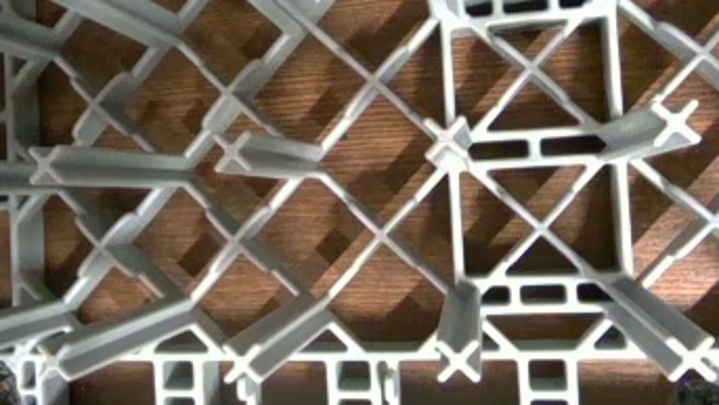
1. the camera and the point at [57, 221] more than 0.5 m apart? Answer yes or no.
No.
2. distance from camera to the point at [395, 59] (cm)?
Approximately 23.3 cm.
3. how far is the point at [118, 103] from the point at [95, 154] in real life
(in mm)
Approximately 71 mm.
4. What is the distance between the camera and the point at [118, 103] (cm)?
Approximately 26.0 cm.
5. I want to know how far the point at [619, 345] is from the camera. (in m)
Approximately 0.229 m.
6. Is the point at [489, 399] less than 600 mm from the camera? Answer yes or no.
Yes.
